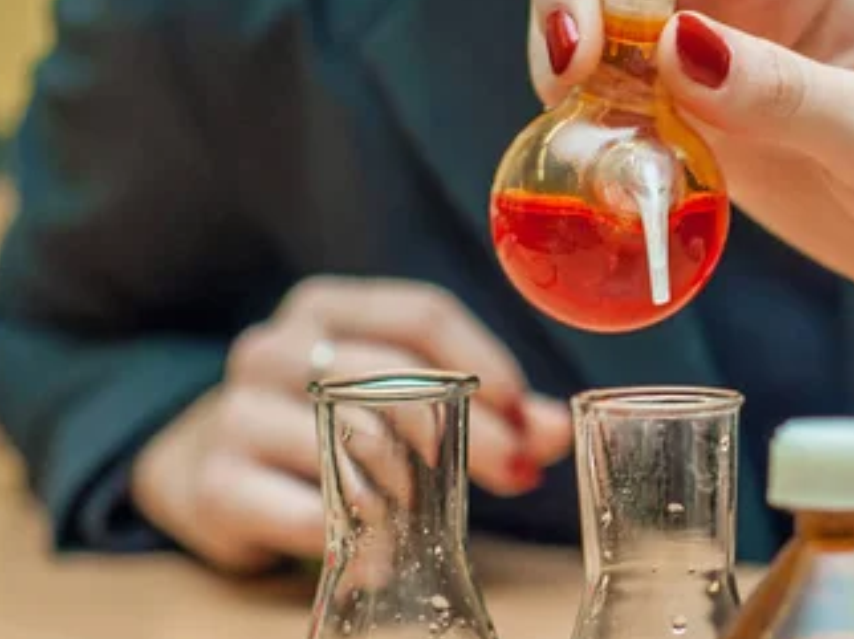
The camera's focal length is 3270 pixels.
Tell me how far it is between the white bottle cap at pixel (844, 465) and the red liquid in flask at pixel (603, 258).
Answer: Approximately 5.3 inches
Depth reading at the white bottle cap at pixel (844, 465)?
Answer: Approximately 27.0 inches
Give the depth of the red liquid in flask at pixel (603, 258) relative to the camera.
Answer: Approximately 31.4 inches
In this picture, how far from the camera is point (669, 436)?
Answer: Approximately 30.3 inches
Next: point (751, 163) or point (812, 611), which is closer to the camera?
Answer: Point (812, 611)
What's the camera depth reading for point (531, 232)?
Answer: Approximately 31.6 inches
